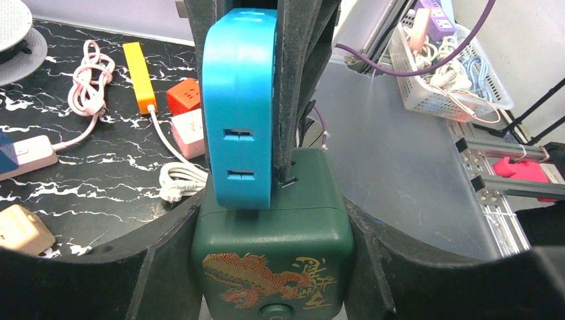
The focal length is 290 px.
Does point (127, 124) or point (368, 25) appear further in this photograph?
point (368, 25)

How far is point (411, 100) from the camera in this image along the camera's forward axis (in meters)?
0.711

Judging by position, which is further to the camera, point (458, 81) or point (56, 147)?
point (458, 81)

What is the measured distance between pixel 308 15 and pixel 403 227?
0.558m

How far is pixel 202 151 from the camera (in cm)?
52.8

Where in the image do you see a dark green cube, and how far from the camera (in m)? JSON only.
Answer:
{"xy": [273, 227], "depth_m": 0.096}

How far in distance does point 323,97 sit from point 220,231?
2.115ft

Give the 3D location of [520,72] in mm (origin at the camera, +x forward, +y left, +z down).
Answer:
(2118, -1813, -672)

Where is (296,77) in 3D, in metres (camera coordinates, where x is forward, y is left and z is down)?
(0.090, -0.006, -0.026)

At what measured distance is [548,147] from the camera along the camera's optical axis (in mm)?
784

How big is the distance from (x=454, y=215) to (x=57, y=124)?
795mm

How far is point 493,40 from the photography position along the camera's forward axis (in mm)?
2249

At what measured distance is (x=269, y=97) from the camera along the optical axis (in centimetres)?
6.8

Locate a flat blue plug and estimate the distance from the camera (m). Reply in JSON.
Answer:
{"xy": [240, 100], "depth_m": 0.068}

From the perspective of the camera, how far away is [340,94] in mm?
721

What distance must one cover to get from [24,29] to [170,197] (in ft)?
1.371

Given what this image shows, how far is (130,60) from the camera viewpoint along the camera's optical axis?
21.92 inches

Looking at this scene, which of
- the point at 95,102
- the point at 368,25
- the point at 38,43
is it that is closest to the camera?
the point at 95,102

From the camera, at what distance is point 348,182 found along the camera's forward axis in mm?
587

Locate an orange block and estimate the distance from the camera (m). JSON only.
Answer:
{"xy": [141, 77], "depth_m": 0.540}
